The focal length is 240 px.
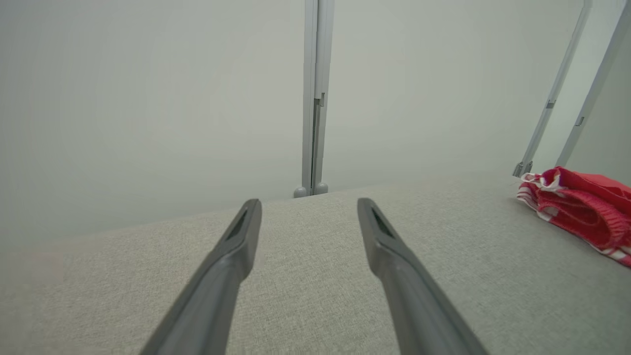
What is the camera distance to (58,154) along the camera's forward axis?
0.463 m

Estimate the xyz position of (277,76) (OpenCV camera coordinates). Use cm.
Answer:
(-9.4, -26.5, 57.3)

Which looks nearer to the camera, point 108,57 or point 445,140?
point 108,57

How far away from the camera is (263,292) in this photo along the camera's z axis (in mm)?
224

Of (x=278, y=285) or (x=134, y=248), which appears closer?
(x=278, y=285)

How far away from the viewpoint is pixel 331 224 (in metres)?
0.327

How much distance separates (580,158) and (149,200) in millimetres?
1571

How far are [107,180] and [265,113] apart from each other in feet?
1.259

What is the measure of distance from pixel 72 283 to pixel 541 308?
1.494 ft

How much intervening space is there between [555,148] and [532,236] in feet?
3.486

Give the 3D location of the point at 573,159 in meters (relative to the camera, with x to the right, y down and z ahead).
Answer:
(1.100, -0.118, 0.986)

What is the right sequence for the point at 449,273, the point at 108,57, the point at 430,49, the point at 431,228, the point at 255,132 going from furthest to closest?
the point at 430,49 → the point at 255,132 → the point at 108,57 → the point at 431,228 → the point at 449,273

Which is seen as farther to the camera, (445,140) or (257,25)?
(445,140)

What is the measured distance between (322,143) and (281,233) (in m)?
0.437

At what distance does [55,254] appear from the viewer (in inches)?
10.52

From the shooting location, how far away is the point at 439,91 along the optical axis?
0.773 m

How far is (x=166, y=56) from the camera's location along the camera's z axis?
47.3 centimetres

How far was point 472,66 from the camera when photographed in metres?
0.780

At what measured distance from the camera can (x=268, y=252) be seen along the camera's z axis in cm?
27.3

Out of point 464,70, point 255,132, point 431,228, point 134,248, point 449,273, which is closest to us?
point 449,273

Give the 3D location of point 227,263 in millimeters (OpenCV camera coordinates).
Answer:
(-26, 22, 71)

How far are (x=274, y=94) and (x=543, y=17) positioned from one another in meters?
1.011

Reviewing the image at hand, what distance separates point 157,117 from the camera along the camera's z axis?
0.510 m
